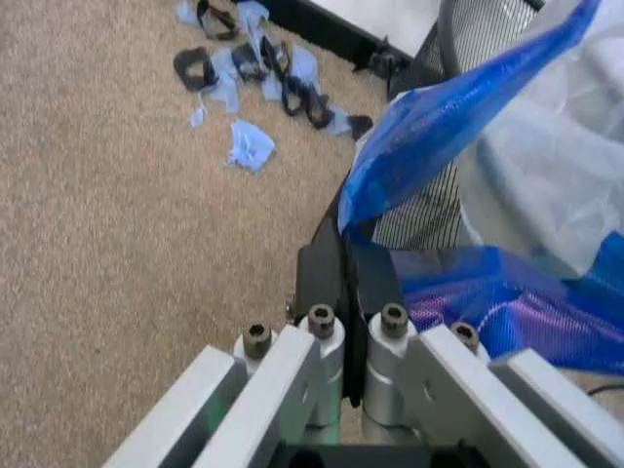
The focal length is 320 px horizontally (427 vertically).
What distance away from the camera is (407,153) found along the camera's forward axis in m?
0.104

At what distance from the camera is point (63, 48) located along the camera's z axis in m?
0.379

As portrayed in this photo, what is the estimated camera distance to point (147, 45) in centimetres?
42.5

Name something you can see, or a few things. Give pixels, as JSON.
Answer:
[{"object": "trash bin", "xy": [441, 199]}]

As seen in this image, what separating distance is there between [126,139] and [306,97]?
0.261 meters

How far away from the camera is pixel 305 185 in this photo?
458 millimetres

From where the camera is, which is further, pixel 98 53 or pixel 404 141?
pixel 98 53

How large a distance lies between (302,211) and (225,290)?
5.40 inches

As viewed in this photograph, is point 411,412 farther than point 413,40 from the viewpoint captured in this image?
No

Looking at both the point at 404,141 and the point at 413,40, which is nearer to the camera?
the point at 404,141

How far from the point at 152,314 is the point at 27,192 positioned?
0.155 m

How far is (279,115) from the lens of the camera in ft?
1.564

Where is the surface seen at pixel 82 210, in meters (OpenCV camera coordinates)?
(-0.243, -0.022, 0.333)

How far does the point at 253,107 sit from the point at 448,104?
1.329ft

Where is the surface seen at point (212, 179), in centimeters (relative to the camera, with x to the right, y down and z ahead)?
(-12.6, -5.5, 40.4)

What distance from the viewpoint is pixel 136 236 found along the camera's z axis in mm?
346

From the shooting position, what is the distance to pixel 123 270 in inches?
13.01

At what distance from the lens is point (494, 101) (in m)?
0.093
